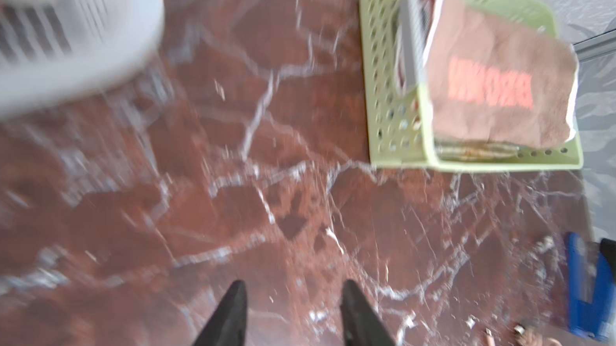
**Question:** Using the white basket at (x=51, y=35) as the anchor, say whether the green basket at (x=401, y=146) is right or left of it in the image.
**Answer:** right

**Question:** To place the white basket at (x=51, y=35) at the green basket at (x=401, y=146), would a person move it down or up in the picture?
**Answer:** down

